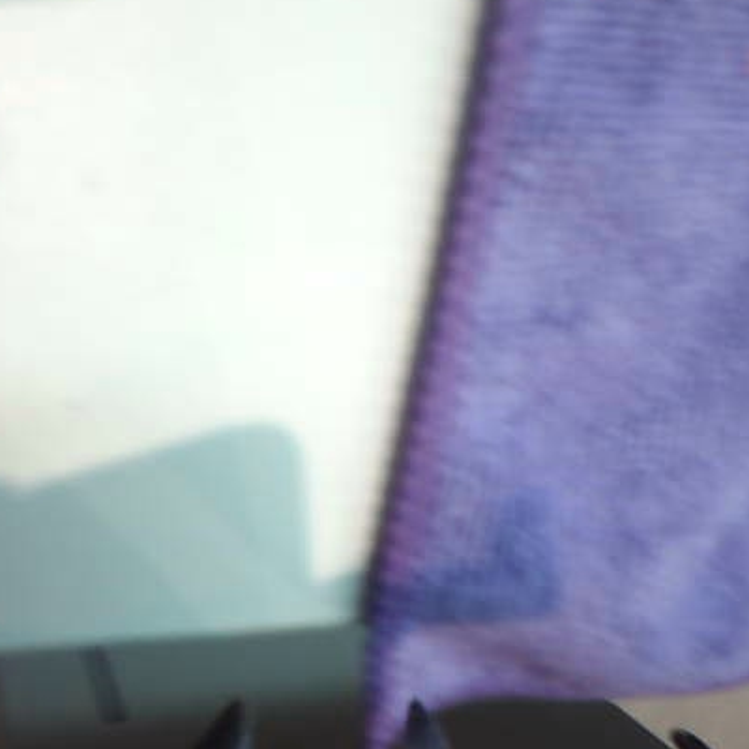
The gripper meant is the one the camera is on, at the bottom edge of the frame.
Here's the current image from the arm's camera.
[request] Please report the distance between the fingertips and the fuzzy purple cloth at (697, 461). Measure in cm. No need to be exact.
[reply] 6 centimeters
